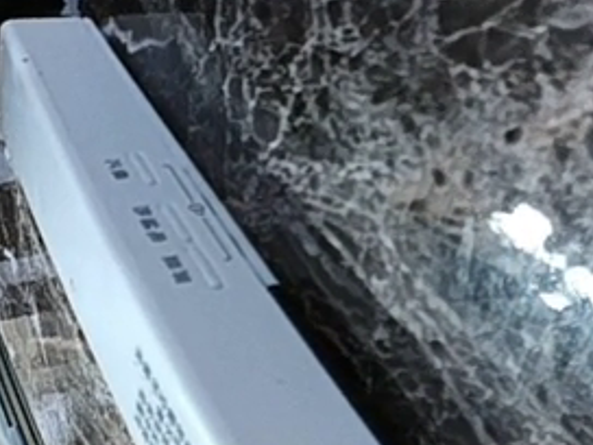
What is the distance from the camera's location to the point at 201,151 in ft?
0.46

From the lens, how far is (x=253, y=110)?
0.12 meters

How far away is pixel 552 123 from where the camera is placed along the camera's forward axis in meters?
0.07

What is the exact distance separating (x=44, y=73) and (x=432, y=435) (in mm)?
106

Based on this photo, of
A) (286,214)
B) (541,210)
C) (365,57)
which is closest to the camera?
(541,210)

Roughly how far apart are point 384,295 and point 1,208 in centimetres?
27.8

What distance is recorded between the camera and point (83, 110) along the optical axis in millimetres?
141

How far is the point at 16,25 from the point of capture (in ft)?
0.52

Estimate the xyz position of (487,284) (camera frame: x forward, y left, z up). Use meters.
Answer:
(0.082, -0.021, -0.007)

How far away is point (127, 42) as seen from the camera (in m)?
0.16

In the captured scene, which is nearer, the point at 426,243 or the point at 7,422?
the point at 426,243

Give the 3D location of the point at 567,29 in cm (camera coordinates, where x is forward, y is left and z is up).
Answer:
(6.7, -2.6, 1.9)

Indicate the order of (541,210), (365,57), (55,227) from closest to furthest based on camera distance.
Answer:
(541,210), (365,57), (55,227)

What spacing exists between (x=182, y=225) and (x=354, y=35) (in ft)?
0.14

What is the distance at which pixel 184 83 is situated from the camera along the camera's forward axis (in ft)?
0.46

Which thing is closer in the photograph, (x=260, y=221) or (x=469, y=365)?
(x=469, y=365)

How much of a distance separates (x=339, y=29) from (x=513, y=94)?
0.03 m

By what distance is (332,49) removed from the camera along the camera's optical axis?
0.326 feet

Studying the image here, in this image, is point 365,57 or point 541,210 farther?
point 365,57

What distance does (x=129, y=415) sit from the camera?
4.60 inches

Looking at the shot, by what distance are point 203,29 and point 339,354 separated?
6.3 cm

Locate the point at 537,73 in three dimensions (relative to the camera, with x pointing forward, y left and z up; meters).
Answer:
(0.071, -0.024, 0.015)

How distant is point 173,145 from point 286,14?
0.04 meters
